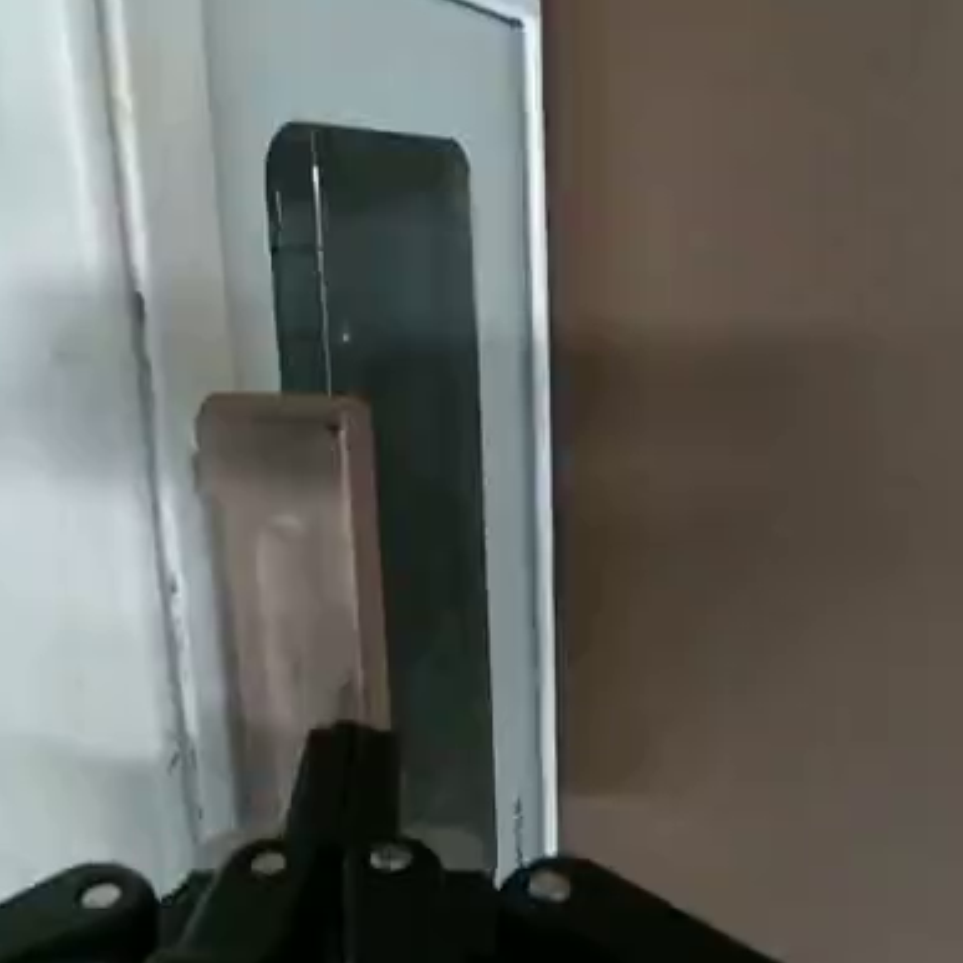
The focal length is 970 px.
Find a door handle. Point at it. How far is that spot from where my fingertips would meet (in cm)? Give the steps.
Where the fingertips would meet: at (361, 772), depth ≈ 15.6 cm
Door handle: at (279, 556), depth ≈ 15.0 cm
Forward = object depth − fingertip depth = 15.0 − 15.6 = -0.6 cm
Right of the fingertips ≈ -1.2 cm
Down from the fingertips ≈ -3.6 cm
Distance = √(forward² + right² + down²) = √((-0.6)² + (-1.2)² + (-3.6)²) = 3.8 cm
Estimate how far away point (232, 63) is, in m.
0.16
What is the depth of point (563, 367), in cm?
31.3
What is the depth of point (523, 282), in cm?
28.9
